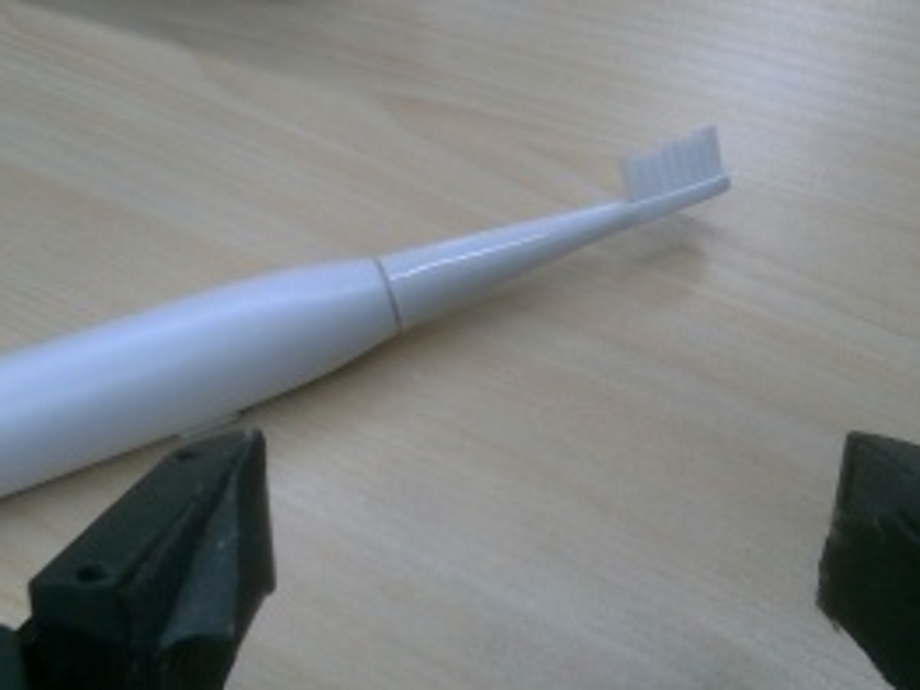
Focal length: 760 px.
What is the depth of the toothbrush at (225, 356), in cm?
15.6
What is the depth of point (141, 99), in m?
0.22
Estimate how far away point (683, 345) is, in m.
0.16
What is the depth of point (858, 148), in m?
0.19
